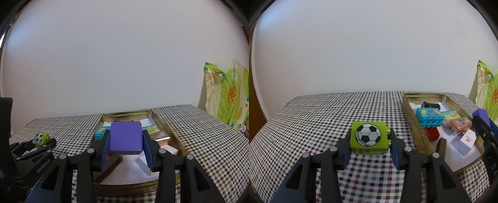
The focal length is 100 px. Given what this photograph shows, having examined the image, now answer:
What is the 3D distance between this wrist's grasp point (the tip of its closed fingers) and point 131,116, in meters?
0.233

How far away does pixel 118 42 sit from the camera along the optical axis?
39.6 cm

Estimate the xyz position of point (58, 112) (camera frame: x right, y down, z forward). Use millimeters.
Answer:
(-420, 42, 506)

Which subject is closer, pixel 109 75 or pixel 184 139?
pixel 184 139

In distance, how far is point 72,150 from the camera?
0.772ft

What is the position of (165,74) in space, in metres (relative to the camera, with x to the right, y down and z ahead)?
(0.214, -0.168, 0.456)

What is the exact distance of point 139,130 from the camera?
4.40 inches

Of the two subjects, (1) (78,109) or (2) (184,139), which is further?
(1) (78,109)

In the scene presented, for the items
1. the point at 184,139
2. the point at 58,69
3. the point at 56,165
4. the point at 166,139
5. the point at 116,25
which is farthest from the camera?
the point at 58,69

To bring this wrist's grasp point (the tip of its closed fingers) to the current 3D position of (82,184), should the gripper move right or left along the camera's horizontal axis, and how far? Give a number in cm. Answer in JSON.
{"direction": "left", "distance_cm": 2.7}

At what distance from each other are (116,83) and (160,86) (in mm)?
230

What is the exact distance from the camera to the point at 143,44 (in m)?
0.403

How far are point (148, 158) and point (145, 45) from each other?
48.4 cm

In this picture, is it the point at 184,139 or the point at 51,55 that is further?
the point at 51,55

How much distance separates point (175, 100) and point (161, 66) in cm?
21.0

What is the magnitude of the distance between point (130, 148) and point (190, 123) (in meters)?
0.328

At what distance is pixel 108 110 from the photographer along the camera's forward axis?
20.15 inches

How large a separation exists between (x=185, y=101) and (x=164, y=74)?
0.220 meters

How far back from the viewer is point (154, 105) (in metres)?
0.513

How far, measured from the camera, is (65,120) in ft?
1.457

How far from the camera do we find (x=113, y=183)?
140mm

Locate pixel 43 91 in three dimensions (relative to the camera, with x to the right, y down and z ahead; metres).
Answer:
(-0.529, -0.096, 0.460)

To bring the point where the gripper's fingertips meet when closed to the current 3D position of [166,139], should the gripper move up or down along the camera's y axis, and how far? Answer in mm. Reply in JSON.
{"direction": "down", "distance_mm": 38}

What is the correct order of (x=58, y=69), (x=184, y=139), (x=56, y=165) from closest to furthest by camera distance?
(x=56, y=165), (x=184, y=139), (x=58, y=69)

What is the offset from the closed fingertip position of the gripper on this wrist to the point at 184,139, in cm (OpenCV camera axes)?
(17.6, 6.3, 10.7)

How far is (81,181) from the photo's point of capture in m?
0.043

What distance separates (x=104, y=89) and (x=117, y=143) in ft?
1.319
